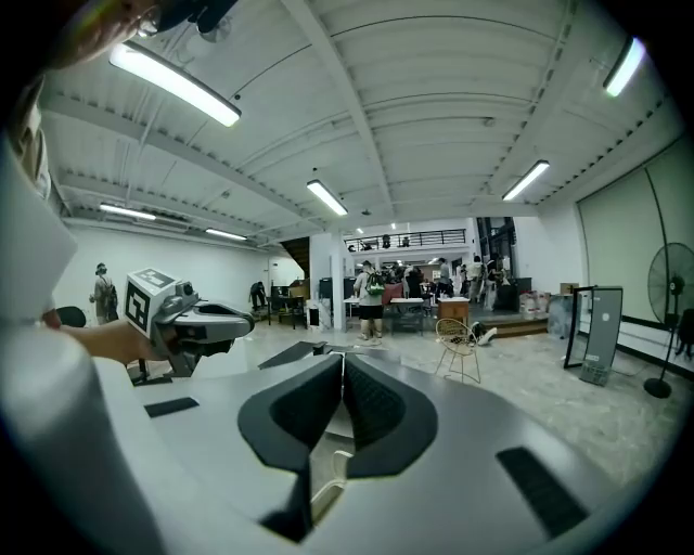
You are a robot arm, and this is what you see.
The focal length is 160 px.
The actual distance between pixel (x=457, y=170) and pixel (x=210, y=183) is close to 4.03 m.
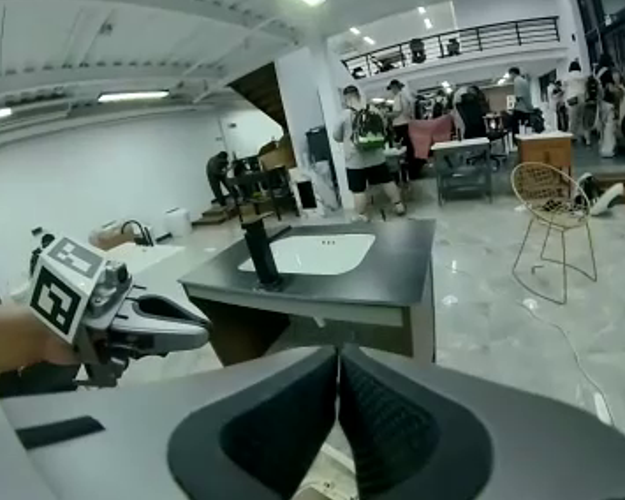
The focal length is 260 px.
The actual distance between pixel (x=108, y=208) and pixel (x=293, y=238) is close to 5.27 m.
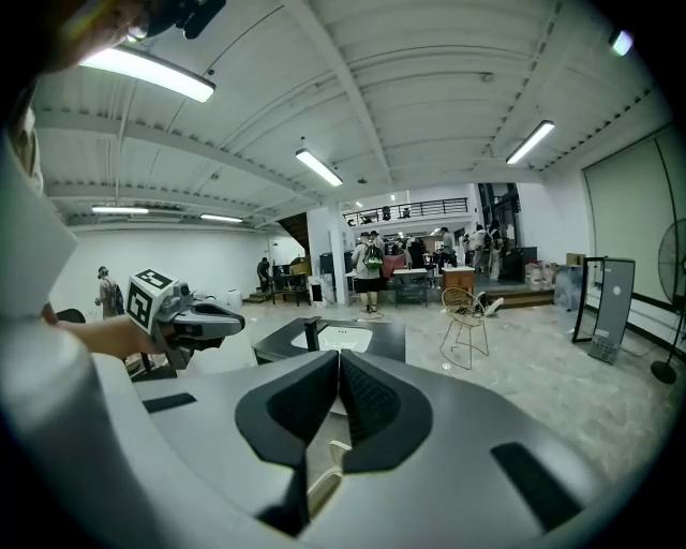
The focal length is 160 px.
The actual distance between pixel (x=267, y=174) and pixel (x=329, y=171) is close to 1.19 m.
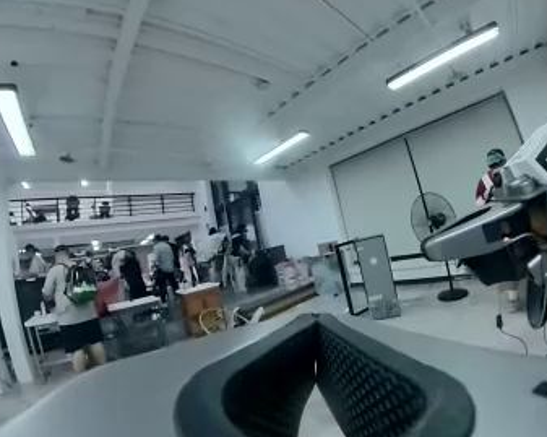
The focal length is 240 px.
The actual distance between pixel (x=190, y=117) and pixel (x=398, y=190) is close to 3.53 m.
